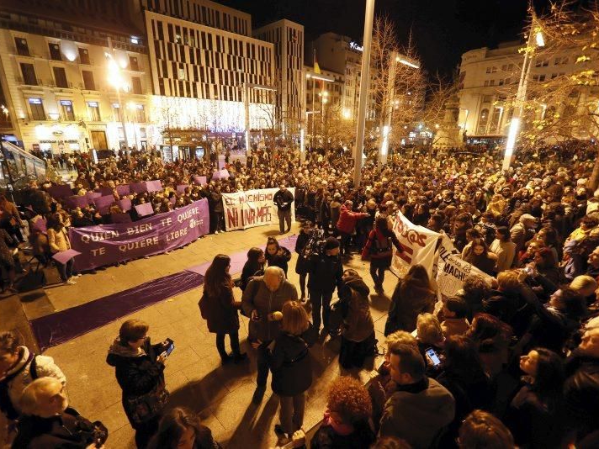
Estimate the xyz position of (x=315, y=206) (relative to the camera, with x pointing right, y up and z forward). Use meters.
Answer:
(0.62, 0.68, 11.83)

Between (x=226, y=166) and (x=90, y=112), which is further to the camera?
(x=90, y=112)

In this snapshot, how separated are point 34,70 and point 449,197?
48716 mm

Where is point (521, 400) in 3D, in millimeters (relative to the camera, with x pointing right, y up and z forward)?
(1720, -1370, 2464)

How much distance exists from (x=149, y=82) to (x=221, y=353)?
54707 mm

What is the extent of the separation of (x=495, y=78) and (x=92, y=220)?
7466 centimetres

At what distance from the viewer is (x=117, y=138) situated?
44290mm

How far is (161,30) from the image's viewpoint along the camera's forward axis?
49.2 m

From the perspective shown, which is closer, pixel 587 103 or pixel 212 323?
pixel 212 323

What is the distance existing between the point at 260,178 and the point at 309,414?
14.2 meters

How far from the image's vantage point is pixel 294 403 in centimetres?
332

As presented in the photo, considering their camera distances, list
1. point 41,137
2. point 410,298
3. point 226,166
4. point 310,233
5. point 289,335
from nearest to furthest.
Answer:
point 289,335, point 410,298, point 310,233, point 226,166, point 41,137

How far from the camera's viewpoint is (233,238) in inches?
419

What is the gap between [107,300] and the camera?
650 centimetres

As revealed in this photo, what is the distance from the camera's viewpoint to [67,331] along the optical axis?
5.38 m

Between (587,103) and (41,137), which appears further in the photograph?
(41,137)

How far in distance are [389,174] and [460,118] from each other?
57.8 meters

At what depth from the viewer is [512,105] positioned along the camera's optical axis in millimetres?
10043

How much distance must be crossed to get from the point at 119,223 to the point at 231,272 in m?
3.61

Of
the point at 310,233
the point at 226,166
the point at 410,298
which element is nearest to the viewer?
the point at 410,298

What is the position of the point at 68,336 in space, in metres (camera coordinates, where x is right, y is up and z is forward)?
(-3.98, -1.94, 5.25)

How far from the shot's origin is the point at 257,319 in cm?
383

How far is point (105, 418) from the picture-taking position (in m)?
3.75
